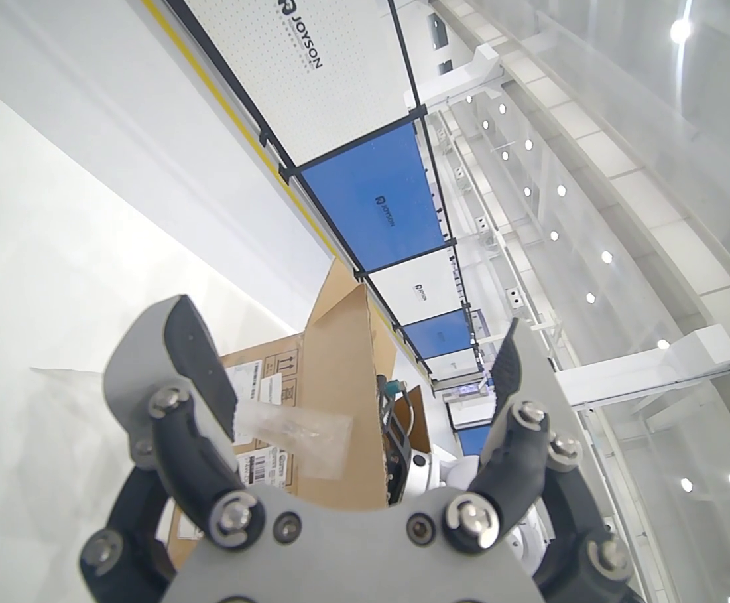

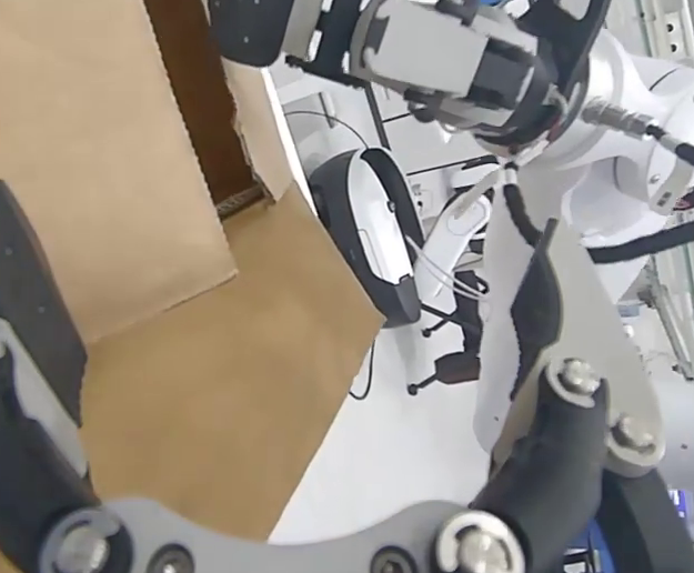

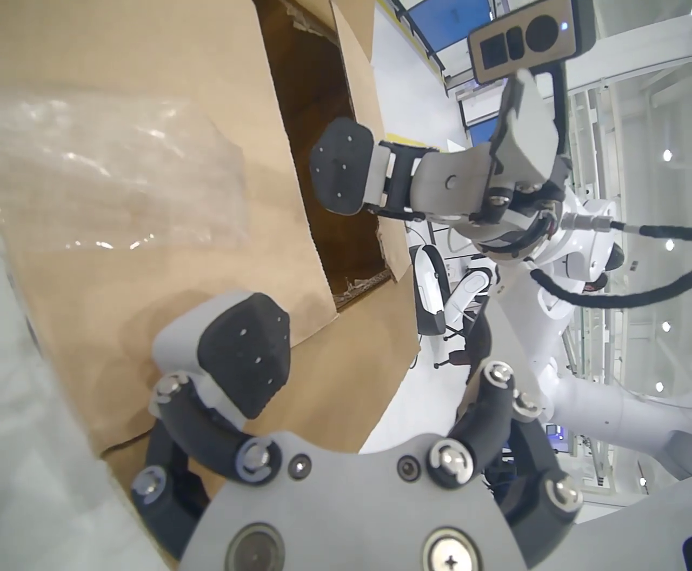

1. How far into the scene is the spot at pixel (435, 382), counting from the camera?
The distance from the camera to the spot at pixel (435, 382) is 269.9 cm.
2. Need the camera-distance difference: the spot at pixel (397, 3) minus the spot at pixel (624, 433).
Relative to the camera, the spot at pixel (397, 3) is deeper than the spot at pixel (624, 433) by 237.0 cm.
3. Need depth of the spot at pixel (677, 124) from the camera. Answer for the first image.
The distance from the camera to the spot at pixel (677, 124) is 404.8 cm.
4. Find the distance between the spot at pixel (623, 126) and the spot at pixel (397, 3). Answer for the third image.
Between the spot at pixel (623, 126) and the spot at pixel (397, 3), the distance is 500.6 cm.
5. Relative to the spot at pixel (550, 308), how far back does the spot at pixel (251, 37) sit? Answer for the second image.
The distance from the camera to the spot at pixel (251, 37) exceeds that to the spot at pixel (550, 308) by 11.9 cm.
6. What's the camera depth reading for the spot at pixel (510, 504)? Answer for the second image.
The distance from the camera to the spot at pixel (510, 504) comes out to 7.3 cm.
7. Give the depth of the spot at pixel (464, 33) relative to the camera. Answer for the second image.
The estimated depth of the spot at pixel (464, 33) from the camera is 15.8 cm.
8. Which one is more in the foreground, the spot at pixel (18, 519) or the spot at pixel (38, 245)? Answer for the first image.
In the depth comparison of the spot at pixel (18, 519) and the spot at pixel (38, 245), the closer one is the spot at pixel (18, 519).
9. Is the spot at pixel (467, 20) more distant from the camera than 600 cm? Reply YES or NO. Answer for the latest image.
NO
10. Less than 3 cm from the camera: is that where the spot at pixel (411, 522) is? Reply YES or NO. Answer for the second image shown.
NO
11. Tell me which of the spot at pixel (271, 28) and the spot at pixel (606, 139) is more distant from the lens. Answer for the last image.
Given the spot at pixel (271, 28) and the spot at pixel (606, 139), the farther one from the lens is the spot at pixel (606, 139).
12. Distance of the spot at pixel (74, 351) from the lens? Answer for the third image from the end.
The spot at pixel (74, 351) has a depth from the camera of 28.0 cm.
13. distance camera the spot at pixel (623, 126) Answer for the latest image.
Along the camera's viewing axis, the spot at pixel (623, 126) is 441.6 cm out.
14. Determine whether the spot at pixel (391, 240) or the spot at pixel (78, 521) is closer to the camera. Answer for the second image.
Of the spot at pixel (391, 240) and the spot at pixel (78, 521), the one in front from the camera's view is the spot at pixel (78, 521).
